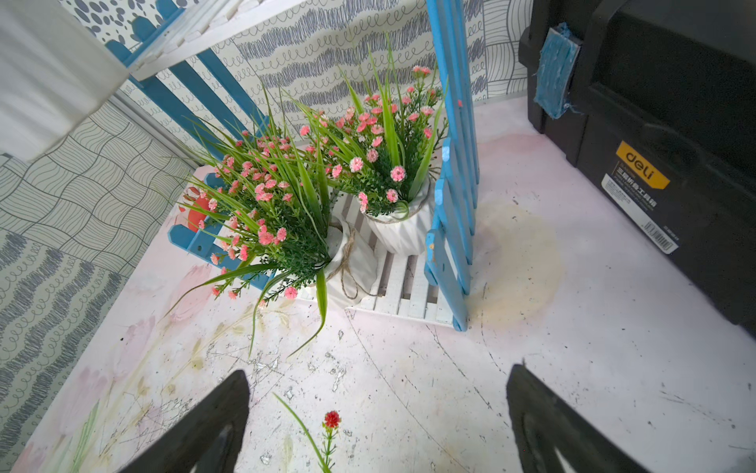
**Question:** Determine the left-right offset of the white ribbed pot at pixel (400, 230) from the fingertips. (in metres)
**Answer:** right 0.026 m

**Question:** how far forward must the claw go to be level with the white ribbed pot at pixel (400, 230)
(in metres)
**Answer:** 0.195 m

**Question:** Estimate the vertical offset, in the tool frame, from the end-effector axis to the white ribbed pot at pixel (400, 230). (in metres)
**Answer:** down 0.039 m

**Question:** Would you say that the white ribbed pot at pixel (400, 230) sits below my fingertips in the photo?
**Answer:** no

